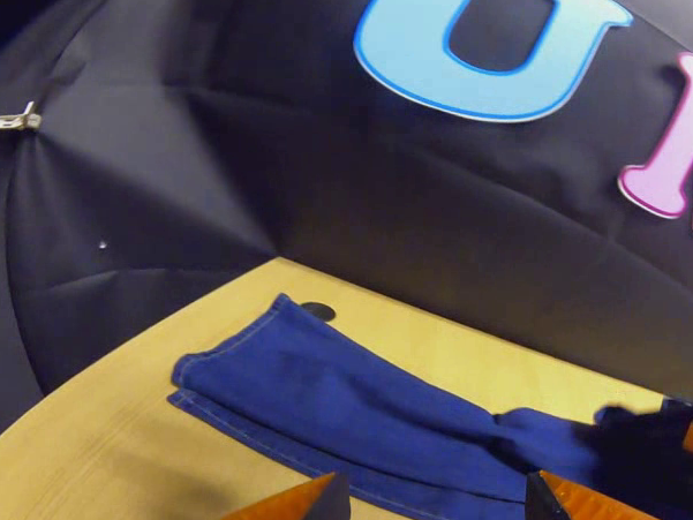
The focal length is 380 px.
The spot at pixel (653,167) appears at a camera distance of three hundred fifty-three millimetres.
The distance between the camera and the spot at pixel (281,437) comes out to three hundred six millimetres.
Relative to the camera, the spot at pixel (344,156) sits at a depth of five hundred thirteen millimetres.
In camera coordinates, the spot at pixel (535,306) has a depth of five hundred eleven millimetres.
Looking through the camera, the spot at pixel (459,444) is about three hundred twenty-nine millimetres away.
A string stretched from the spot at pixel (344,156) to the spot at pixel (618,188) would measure three hundred eighty-one millimetres.
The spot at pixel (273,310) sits four hundred seventy-nine millimetres from the camera.
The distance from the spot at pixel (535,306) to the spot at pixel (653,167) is three hundred three millimetres.
